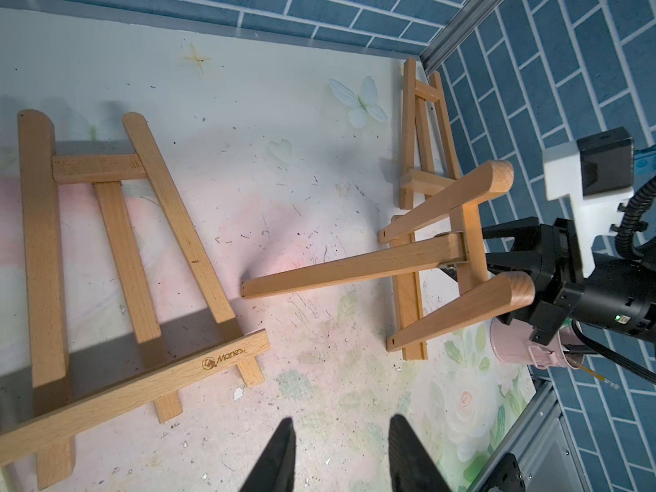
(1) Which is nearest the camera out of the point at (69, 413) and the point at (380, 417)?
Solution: The point at (69, 413).
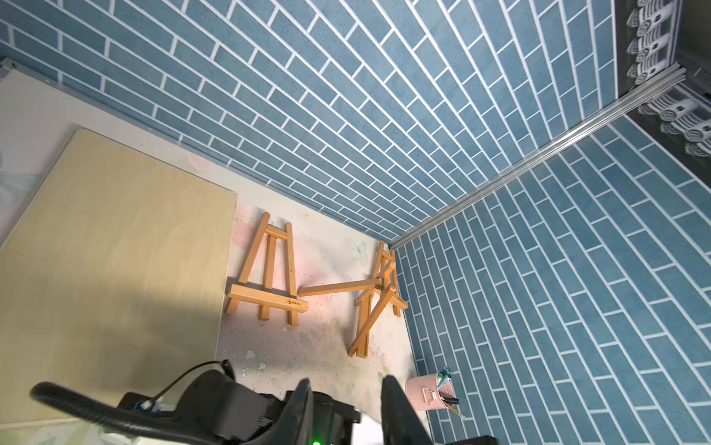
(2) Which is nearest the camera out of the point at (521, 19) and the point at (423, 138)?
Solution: The point at (521, 19).
